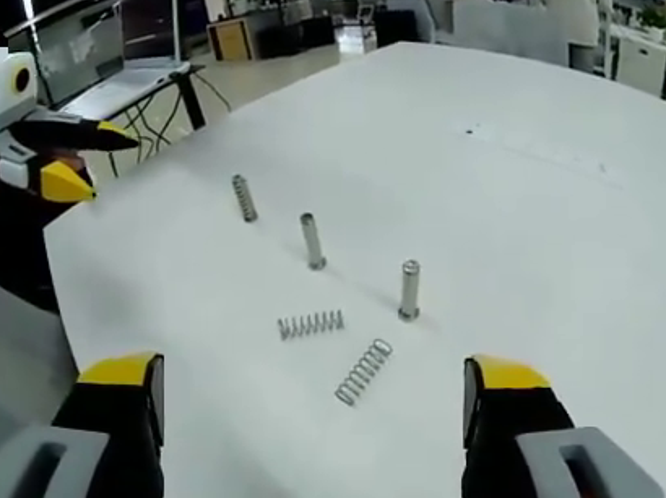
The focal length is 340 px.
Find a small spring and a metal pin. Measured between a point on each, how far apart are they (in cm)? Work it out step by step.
Small spring: pixel (324, 320), depth ≈ 27.3 cm
Metal pin: pixel (411, 270), depth ≈ 22.6 cm
Offset across the image ≈ 7.6 cm
Depth offset = 27.3 − 22.6 = 4.7 cm
Distance = √(offset across the image² + depth offset²) = √(7.6² + 4.7²) = 8.9 cm
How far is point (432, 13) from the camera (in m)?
1.88
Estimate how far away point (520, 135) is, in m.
0.45
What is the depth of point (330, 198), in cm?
40.6
